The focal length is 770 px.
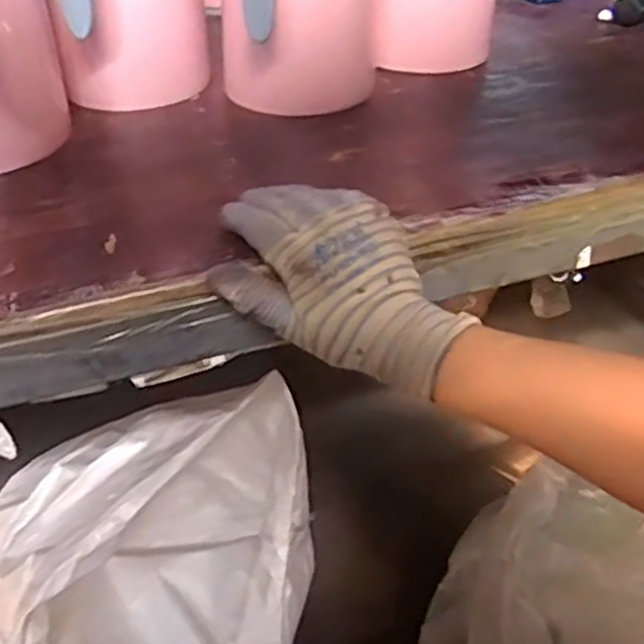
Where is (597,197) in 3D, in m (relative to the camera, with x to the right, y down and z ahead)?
(0.191, -0.089, 0.540)

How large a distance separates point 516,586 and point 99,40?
0.612 metres

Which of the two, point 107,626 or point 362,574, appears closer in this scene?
point 107,626

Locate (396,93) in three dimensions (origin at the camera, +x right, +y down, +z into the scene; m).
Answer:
(0.067, -0.208, 0.683)

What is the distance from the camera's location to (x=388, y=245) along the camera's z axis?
0.470m

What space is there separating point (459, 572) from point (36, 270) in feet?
2.154

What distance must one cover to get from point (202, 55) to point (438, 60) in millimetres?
227

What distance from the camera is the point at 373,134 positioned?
628mm

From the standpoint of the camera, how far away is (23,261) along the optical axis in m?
0.473

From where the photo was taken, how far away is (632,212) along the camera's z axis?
566 millimetres

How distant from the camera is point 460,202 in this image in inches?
21.42

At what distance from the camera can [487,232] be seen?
1.730ft

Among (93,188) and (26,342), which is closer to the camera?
(26,342)

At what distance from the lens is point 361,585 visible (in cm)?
112.1

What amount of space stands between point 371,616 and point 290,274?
2.605 feet

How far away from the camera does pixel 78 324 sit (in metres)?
0.445

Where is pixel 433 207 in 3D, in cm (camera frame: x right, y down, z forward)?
(7.8, -8.2, 54.2)

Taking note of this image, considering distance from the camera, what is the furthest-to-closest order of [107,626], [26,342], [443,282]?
[107,626], [443,282], [26,342]

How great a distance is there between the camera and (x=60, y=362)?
1.492 feet

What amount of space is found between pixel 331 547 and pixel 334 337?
2.404 feet

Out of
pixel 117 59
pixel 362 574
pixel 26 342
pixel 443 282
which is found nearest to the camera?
pixel 26 342

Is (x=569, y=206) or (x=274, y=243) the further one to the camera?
(x=569, y=206)

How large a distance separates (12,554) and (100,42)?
0.498 m
